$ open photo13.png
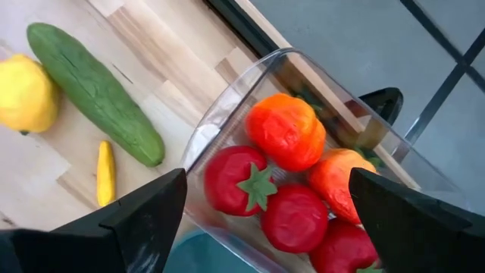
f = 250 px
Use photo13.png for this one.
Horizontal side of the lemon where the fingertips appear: right
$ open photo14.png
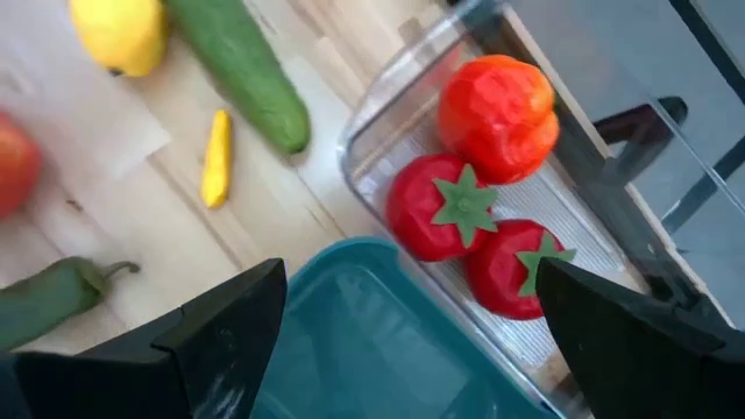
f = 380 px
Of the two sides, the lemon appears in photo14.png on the left.
